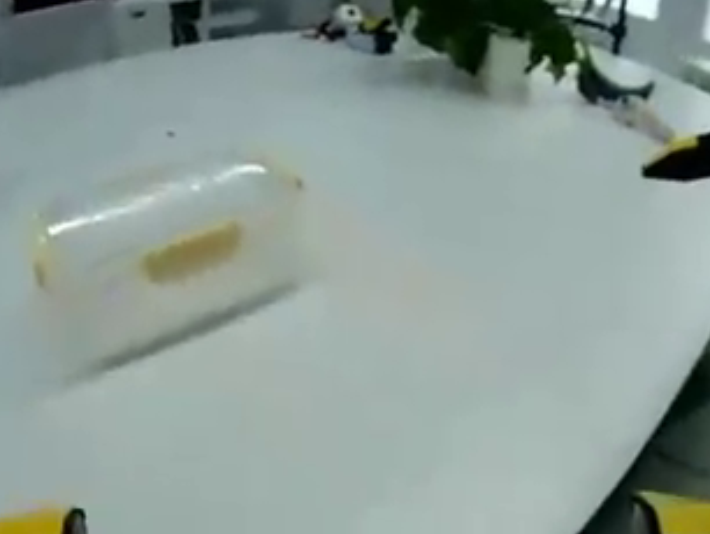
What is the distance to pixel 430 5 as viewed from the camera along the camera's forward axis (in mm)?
760

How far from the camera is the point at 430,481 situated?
9.35 inches

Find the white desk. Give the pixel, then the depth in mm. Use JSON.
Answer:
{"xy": [370, 398], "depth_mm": 281}

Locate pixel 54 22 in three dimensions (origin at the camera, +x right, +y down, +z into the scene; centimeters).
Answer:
(-67.8, -55.8, 86.1)

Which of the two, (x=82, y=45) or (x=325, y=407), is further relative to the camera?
(x=82, y=45)

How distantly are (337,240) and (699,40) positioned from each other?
522.3 centimetres

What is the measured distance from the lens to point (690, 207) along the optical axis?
539 mm

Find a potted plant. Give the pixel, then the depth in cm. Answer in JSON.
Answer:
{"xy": [488, 3], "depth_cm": 71.0}

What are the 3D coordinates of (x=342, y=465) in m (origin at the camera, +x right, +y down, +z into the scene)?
(-0.007, 0.103, 0.243)

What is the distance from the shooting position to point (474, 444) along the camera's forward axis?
0.258 m

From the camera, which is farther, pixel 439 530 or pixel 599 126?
pixel 599 126

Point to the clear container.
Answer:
[170, 249]

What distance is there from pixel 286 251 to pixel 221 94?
1.594 feet

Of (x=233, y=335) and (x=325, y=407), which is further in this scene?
(x=233, y=335)

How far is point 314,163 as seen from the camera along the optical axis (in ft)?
1.728

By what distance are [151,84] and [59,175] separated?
0.356m

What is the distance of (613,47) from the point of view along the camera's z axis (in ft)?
6.461

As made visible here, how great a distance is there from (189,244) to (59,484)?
0.155 metres

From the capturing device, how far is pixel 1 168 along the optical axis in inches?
19.73

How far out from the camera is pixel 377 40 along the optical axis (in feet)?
3.353
